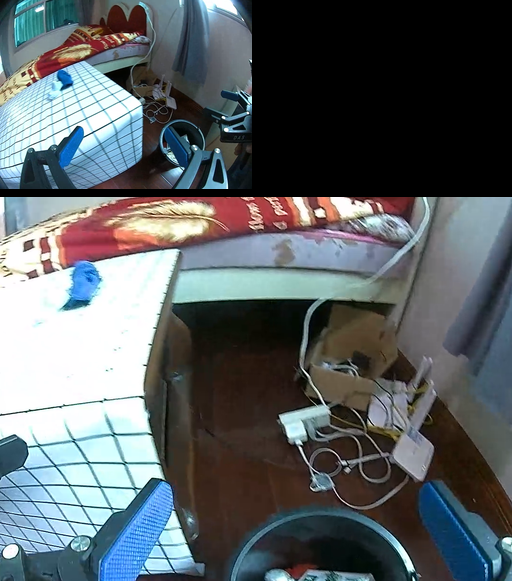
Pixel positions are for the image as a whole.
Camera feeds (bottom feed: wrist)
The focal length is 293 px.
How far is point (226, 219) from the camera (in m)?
0.620
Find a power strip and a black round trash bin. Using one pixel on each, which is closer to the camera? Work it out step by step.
Power strip: pixel (304, 423), depth ≈ 76.4 cm
Black round trash bin: pixel (406, 573), depth ≈ 31.2 cm
Comparison: 31.2 < 76.4
Answer: black round trash bin
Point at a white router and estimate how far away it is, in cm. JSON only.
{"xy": [412, 451], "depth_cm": 73.3}
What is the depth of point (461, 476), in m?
0.728
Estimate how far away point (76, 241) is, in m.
0.510
